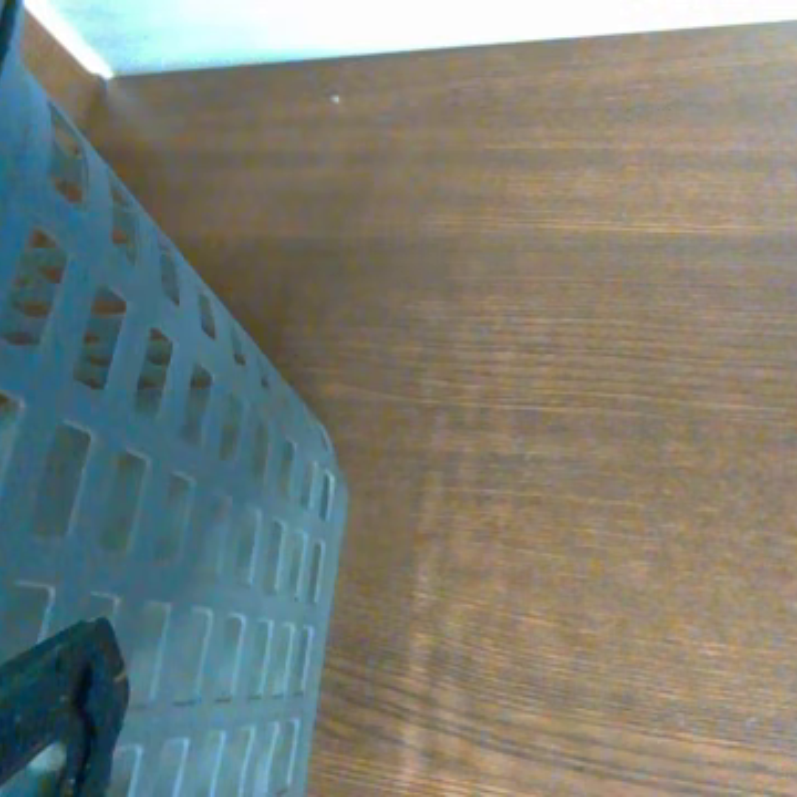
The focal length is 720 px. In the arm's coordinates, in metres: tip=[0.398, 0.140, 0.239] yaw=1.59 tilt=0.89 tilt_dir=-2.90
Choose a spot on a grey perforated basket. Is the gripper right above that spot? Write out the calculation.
Grey perforated basket: pixel (40, 446)
Where the gripper would land: (625, 692)
Offset right in the picture ~ -0.101 m
Offset up in the picture ~ 0.043 m
Picture right, in the arm's axes = (cos(yaw), sin(yaw)) = (cos(1.59), sin(1.59)) = (-0.019, 1.000)
Picture up, in the arm's axes = (-sin(yaw), cos(yaw)) = (-1.000, -0.019)
Move = offset right * picture right + offset up * picture up = -0.101 * (-0.019, 1.000) + 0.043 * (-1.000, -0.019) = (-0.041, -0.102) m
Target = tip + move = (0.398, 0.140) + (-0.041, -0.102) = (0.357, 0.038) m
Distance to move = sqrt((-0.041)**2 + (-0.102)**2) = 0.110 m
Lined up (within 0.02 m)? 0.110 >= 0.02, so no
